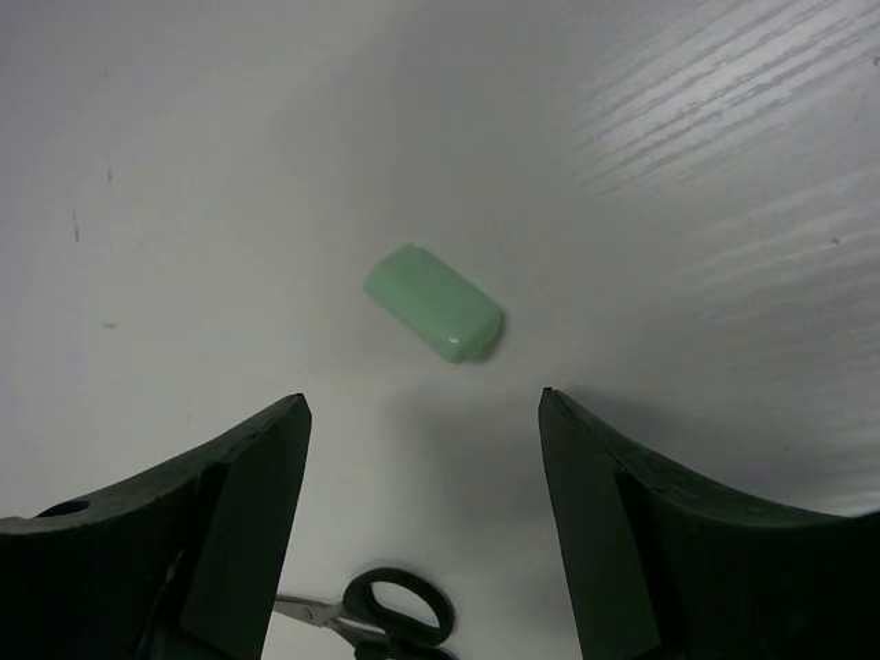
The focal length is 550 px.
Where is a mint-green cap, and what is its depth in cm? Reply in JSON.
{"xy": [457, 319], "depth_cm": 16.4}
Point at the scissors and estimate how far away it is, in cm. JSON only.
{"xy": [380, 633], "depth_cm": 22.6}
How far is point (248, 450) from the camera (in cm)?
10.3
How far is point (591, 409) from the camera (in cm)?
16.3
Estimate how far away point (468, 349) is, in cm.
16.4
